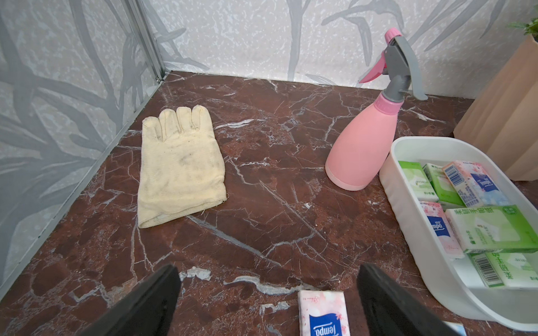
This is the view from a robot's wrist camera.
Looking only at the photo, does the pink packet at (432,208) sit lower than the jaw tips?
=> no
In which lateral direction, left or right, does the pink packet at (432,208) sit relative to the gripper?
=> right
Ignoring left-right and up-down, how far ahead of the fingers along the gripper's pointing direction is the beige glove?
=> 0.229 m
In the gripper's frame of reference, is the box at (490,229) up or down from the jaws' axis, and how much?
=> 0.091 m down
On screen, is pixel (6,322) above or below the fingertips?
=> below
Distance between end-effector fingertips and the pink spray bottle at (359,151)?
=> 0.233 m
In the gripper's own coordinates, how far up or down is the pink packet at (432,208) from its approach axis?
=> 0.093 m down
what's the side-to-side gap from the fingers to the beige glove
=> 0.150 m left
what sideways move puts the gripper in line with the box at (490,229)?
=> 0.289 m right
